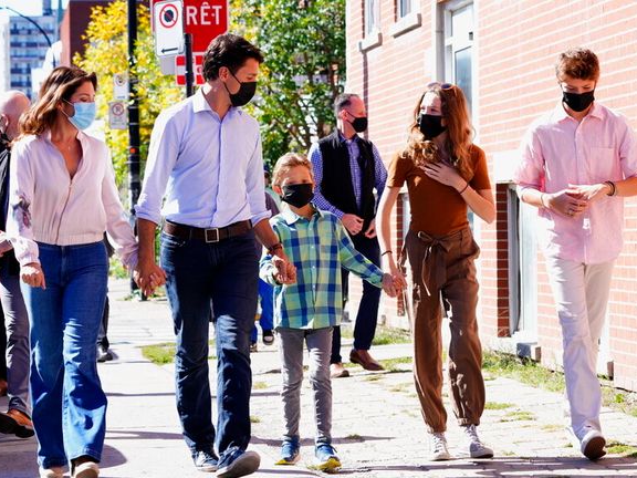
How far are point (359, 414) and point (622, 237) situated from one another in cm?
224

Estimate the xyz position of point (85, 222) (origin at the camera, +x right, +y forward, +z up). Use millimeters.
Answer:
(-1047, 6263, 72)

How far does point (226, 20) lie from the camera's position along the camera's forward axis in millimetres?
14536

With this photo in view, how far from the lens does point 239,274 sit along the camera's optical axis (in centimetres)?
628

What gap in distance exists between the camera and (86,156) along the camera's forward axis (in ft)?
20.7

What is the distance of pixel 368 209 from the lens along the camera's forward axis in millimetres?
10522

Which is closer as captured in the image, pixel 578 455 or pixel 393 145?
pixel 578 455

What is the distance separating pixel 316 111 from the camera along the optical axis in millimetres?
22610

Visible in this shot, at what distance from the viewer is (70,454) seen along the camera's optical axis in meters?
6.10

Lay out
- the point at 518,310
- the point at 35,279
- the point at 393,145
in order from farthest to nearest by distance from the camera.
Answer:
the point at 393,145, the point at 518,310, the point at 35,279

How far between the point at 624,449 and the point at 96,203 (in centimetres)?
287

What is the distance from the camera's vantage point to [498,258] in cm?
1176

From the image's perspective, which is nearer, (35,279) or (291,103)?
(35,279)

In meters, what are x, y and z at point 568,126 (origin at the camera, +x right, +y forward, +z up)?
(1.26, 7.02, 0.57)

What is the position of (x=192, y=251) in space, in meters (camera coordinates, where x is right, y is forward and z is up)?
(-0.56, 6.23, -0.06)

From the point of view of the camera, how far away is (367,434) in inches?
308

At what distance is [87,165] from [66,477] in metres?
1.45

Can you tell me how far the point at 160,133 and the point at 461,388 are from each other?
2025mm

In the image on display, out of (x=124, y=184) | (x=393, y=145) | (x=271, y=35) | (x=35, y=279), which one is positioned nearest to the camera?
(x=35, y=279)

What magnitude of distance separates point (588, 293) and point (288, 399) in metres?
1.64

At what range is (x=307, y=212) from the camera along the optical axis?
6.89 m

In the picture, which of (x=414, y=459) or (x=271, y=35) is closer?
(x=414, y=459)

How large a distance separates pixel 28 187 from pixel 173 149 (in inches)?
26.2
